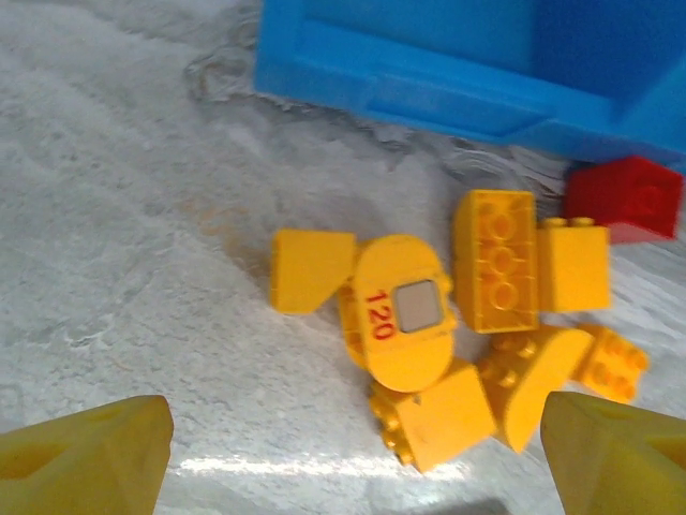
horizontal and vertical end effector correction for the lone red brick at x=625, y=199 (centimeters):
right by 12.3, up by 1.4
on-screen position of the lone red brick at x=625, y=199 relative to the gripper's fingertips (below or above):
above
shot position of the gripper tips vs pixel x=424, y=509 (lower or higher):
higher
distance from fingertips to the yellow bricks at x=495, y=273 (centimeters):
12.2
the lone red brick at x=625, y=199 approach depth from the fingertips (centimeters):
11.5
